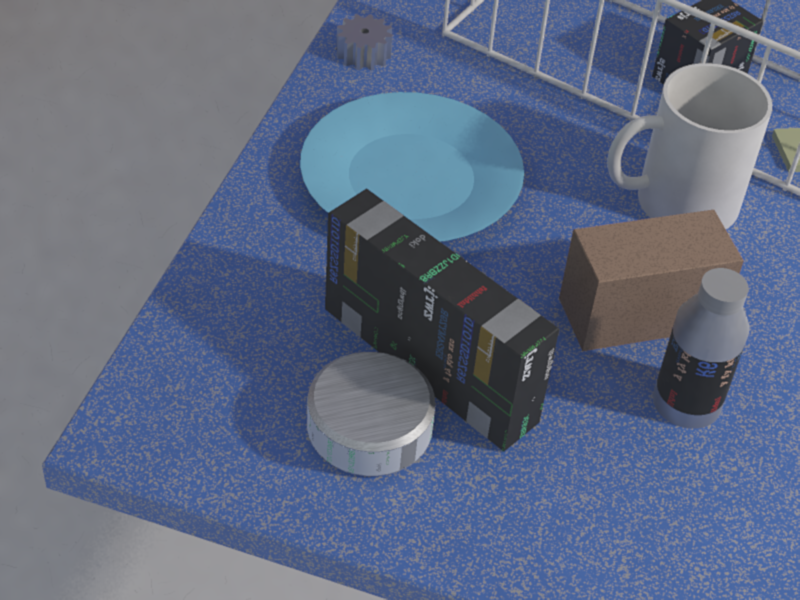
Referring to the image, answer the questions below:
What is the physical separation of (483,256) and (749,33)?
26.5 cm

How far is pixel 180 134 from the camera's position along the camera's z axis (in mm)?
2259

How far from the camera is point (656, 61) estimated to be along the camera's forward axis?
4.112 feet

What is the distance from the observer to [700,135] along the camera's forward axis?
1.06 meters

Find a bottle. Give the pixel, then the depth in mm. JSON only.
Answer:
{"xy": [703, 351], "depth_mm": 945}

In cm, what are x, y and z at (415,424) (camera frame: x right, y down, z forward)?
(1.0, 8.1, 94.6)

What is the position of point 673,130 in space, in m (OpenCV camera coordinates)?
(0.204, -0.126, 1.078)

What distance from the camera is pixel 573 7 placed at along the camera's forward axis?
52.38 inches

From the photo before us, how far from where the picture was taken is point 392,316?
99.3 cm

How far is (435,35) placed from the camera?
1.29 metres

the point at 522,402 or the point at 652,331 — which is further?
the point at 652,331

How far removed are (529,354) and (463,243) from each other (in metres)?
0.22

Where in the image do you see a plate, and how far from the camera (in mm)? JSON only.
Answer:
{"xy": [416, 161], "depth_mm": 1167}

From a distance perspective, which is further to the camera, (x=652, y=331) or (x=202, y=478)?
(x=652, y=331)

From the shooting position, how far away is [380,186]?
3.755ft

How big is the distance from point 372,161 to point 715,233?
28.8 centimetres

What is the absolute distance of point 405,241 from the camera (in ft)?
3.18

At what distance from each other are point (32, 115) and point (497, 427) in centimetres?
149.8

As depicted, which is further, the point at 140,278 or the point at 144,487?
the point at 140,278
